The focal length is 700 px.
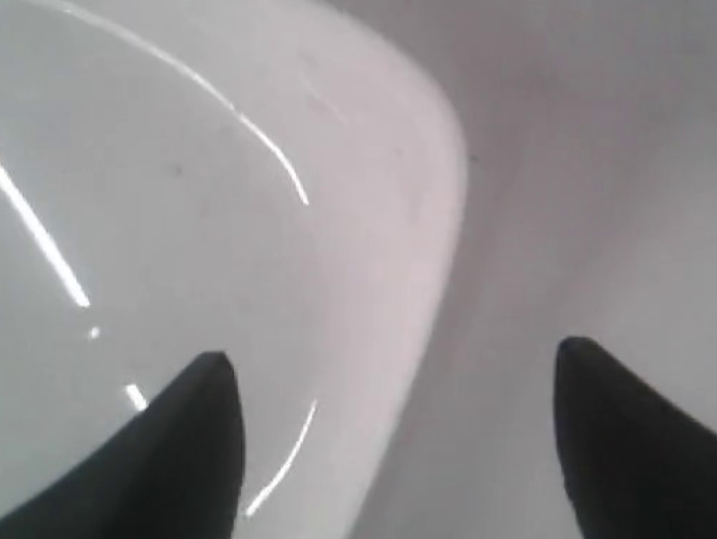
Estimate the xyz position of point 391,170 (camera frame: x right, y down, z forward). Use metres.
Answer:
(0.009, -0.026, 0.187)

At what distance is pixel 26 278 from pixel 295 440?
3.68 inches

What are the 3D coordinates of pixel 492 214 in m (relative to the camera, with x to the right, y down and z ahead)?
(0.037, -0.015, 0.190)

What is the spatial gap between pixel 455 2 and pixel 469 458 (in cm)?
13.8

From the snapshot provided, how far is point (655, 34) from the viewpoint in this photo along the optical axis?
16.8 centimetres

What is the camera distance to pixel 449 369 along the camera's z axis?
0.211 metres

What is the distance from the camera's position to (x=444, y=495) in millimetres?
231

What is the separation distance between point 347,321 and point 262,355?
0.028 m

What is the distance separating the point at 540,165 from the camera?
18.3 cm

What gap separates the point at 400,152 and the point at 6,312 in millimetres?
126

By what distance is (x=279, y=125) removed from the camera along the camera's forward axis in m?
0.184

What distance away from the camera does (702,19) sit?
166mm

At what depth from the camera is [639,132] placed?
0.178 m

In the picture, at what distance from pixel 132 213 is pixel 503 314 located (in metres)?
0.109

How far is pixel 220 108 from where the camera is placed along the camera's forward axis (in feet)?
0.603

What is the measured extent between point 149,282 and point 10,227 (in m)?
0.041

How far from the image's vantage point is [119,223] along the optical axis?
0.199 meters

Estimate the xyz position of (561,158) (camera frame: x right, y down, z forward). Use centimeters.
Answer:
(5.4, -2.9, 18.2)
